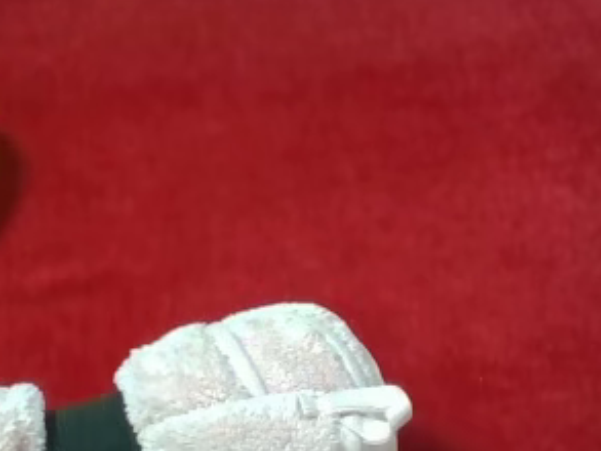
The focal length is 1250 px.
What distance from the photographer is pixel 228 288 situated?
1.565 ft

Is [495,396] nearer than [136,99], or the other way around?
[495,396]

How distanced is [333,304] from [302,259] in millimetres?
25

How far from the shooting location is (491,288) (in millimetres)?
484

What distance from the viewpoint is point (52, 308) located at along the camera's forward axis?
0.466 metres

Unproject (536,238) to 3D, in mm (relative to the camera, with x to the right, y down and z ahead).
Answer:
(93, 5, 502)

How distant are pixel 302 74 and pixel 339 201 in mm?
79

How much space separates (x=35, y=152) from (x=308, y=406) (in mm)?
230

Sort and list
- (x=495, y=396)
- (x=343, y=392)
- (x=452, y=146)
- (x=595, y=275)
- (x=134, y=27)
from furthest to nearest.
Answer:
(x=134, y=27) → (x=452, y=146) → (x=595, y=275) → (x=495, y=396) → (x=343, y=392)

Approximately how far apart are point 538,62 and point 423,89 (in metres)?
0.057

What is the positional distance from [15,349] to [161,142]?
0.120 meters

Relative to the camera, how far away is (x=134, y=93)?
1.801 ft

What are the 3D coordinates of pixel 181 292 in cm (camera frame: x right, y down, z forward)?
(-4.5, 2.5, 47.4)

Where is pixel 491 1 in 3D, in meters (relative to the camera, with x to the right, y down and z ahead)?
(0.090, -0.107, 0.603)

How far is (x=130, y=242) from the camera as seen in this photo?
0.490 meters

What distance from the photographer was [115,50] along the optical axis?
22.34 inches

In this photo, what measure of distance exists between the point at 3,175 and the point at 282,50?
0.142 meters

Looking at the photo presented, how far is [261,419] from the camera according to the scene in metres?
0.338

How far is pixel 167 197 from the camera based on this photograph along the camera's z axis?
0.507 metres

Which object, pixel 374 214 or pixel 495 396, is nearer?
pixel 495 396

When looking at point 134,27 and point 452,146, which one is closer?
point 452,146

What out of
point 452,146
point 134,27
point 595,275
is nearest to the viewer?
point 595,275

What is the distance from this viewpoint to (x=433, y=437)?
1.435 ft
